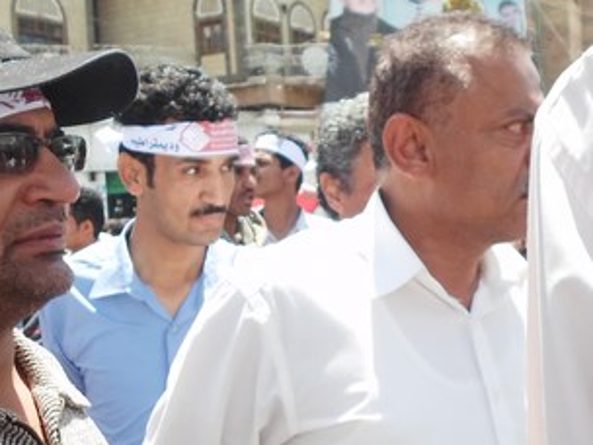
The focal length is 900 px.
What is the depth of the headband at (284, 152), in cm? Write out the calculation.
Edge pixels: (256, 138), (308, 160)
Physical size ~ 19.6 cm
Apparent size = sqrt((308 - 256)**2 + (160 - 138)**2) = 56 px
Distance from the camera = focal length * physical size / apparent size = 900 * 19.6 / 56 = 315.0 cm
